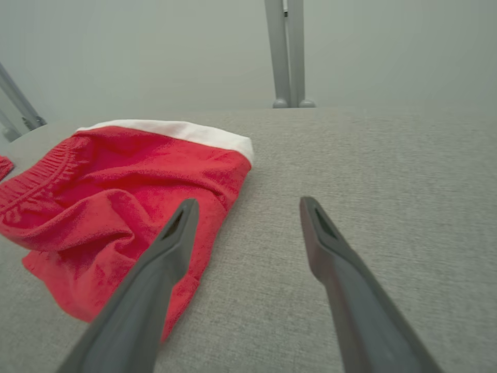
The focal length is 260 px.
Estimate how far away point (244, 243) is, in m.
0.20
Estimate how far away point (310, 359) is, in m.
0.14
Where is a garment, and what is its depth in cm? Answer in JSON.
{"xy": [85, 207], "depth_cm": 16.1}
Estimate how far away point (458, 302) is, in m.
0.14
